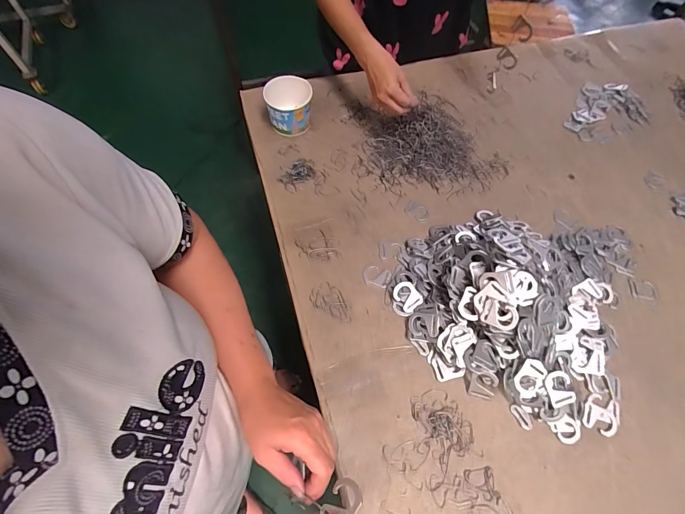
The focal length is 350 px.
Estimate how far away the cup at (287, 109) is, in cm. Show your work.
Opposite edges: (287, 75), (287, 135)
Real span ≈ 12.2 cm
Span in the image = 135 − 75 = 60 px
Distance = focal length × real span ÷ span in the image = 350 × 12.2 ÷ 60 = 71.2 cm
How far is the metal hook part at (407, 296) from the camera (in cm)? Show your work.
Opposite edges: (407, 281), (407, 316)
Real span ≈ 5.5 cm
Span in the image = 316 − 281 = 35 px
Distance = focal length × real span ÷ span in the image = 350 × 5.5 ÷ 35 = 55.0 cm
